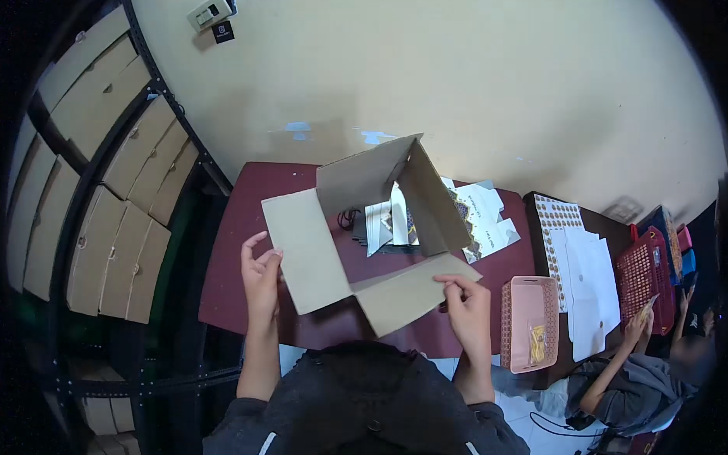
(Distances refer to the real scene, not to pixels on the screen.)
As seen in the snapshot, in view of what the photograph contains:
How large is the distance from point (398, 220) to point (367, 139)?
0.899ft

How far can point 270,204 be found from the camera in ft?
1.236

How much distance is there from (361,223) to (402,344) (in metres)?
0.389

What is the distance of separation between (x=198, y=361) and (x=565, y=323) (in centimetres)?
150.1

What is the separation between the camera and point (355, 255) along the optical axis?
2.556 ft

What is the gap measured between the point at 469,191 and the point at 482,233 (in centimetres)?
17.3

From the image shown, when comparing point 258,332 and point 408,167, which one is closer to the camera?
point 258,332

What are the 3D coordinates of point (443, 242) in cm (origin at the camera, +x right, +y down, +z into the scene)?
(15.2, 2.9, 43.6)

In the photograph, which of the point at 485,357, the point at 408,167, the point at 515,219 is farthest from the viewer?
the point at 515,219

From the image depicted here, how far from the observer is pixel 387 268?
0.760 m

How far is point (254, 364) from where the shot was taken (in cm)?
30.9

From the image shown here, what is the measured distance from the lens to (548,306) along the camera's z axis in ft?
2.084

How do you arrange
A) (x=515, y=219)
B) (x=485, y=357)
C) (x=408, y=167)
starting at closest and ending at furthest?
(x=485, y=357), (x=408, y=167), (x=515, y=219)

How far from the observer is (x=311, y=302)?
1.116 ft

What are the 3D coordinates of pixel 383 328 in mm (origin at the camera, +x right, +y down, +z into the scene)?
(28, 145, 319)

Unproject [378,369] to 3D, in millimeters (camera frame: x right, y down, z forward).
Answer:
(20, 211, 309)

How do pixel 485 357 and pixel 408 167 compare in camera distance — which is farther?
pixel 408 167

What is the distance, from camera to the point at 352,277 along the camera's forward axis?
789 millimetres

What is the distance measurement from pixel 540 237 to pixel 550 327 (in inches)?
14.04

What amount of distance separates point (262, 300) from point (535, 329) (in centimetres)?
84.9

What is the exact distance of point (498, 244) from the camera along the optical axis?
76.5cm

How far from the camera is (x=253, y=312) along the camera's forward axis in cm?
31.3
